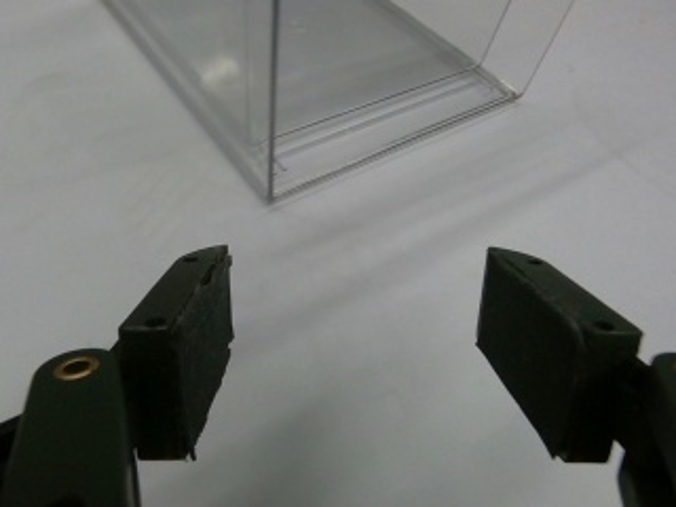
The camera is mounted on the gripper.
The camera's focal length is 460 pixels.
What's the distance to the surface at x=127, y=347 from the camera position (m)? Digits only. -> 0.066
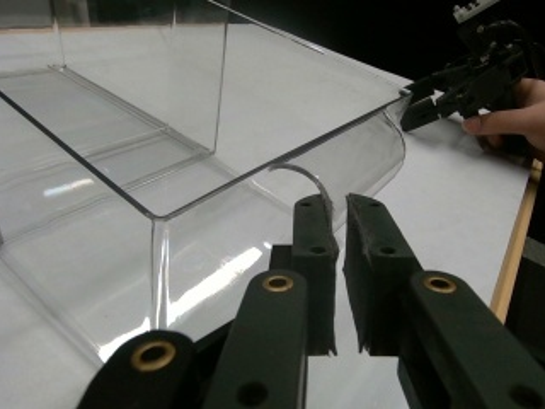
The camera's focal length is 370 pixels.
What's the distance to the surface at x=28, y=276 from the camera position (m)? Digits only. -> 0.177
